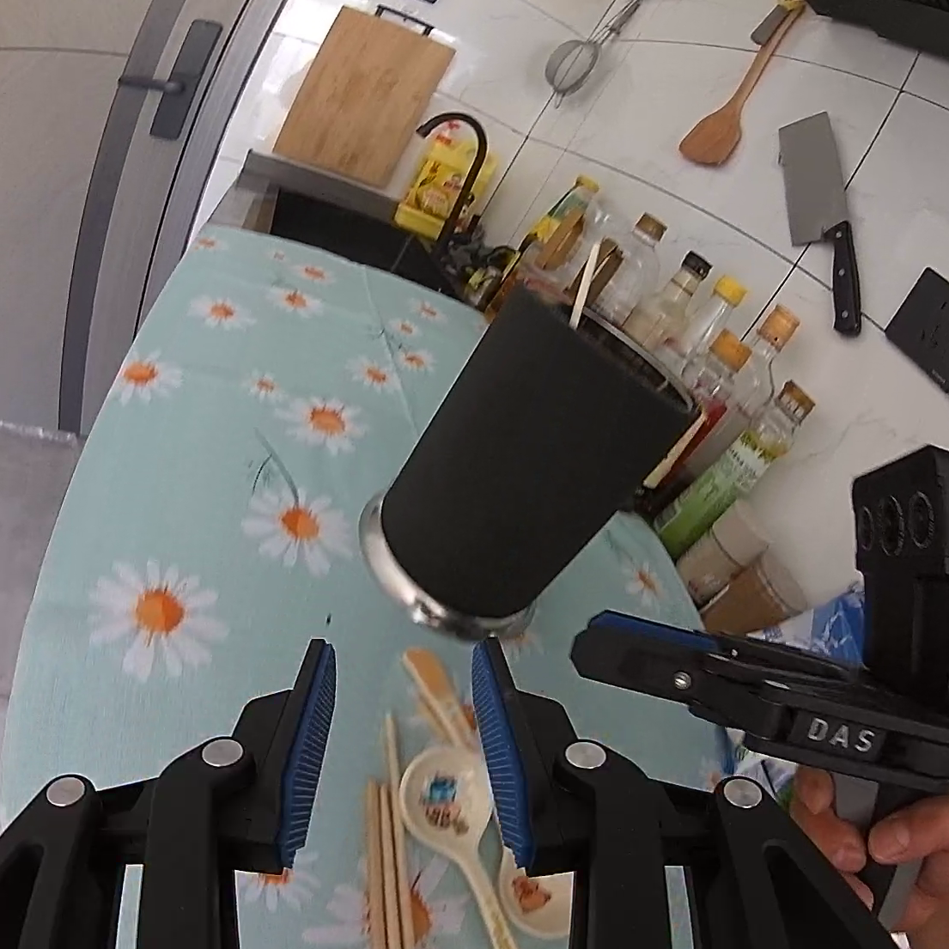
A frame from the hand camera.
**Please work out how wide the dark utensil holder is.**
It measures about 98 millimetres.

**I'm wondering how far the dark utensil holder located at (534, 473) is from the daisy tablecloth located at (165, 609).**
Somewhere around 170 millimetres.

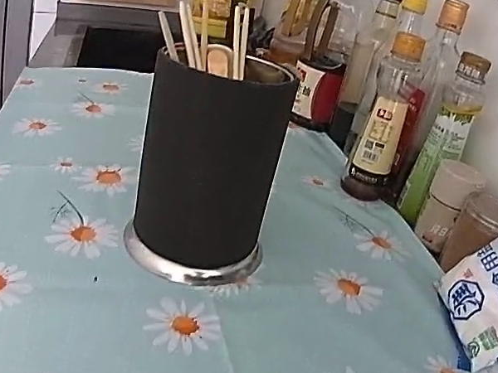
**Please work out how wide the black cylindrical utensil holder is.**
It measures about 99 millimetres.

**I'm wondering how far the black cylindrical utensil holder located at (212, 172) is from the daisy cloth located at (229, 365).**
Somewhere around 133 millimetres.

